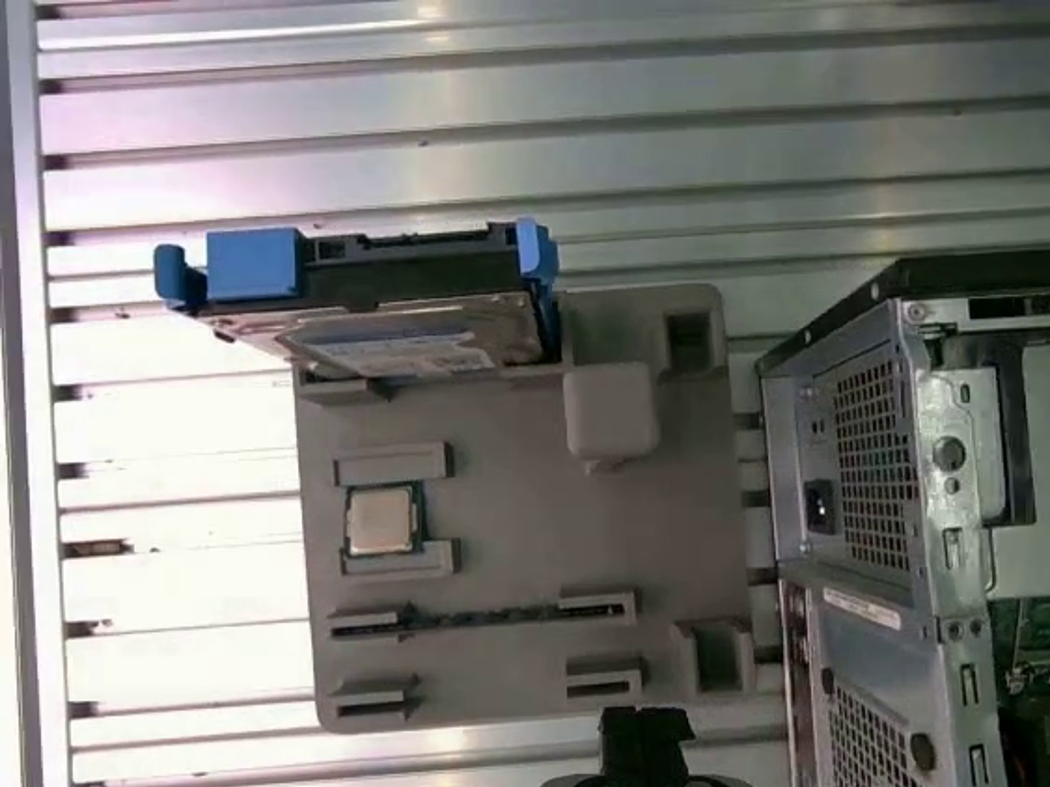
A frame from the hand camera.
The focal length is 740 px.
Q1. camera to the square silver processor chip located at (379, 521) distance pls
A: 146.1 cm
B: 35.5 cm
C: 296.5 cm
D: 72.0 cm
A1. B

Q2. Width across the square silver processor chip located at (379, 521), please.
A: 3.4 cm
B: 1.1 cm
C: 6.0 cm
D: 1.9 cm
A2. A

